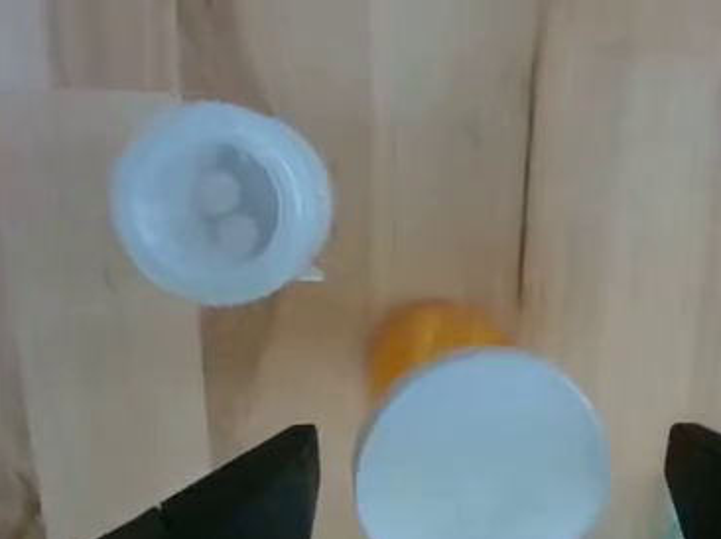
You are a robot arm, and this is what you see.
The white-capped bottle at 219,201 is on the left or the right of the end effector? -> Left
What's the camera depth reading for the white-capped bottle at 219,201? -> Approximately 12.5 centimetres
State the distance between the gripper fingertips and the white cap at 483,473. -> Approximately 3.0 centimetres
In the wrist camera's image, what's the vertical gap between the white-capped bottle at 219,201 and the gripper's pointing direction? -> 3.9 centimetres up
